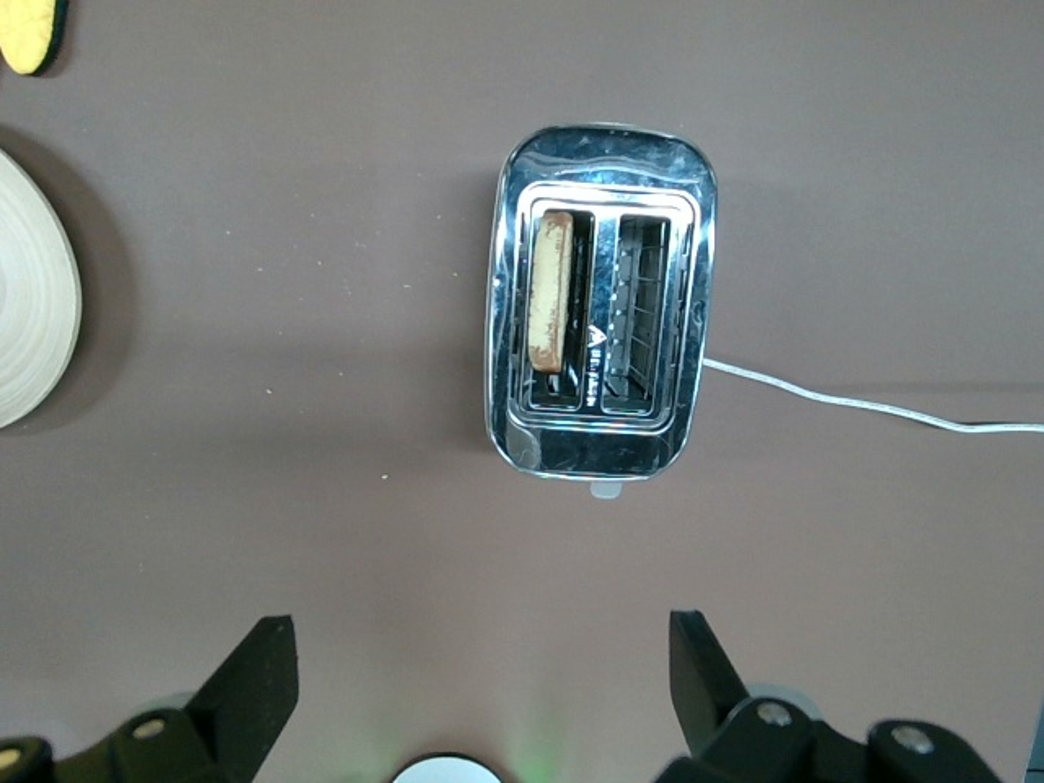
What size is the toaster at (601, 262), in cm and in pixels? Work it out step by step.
Real span ≈ 24.2 cm
Edge pixels: (584, 478), (612, 125)
Span in pixels = √((612 − 584)² + (478 − 125)²) = 354 px
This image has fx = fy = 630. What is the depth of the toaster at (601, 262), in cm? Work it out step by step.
Distance = focal length × real span / span in pixels = 630 × 24.2 / 354 = 43.1 cm
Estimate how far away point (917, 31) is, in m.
0.558
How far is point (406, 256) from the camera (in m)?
0.597
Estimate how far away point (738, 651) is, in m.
0.687
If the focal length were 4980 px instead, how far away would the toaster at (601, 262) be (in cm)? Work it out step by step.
Distance = focal length × real span / span in pixels = 4980 × 24.2 / 354 = 340.4 cm
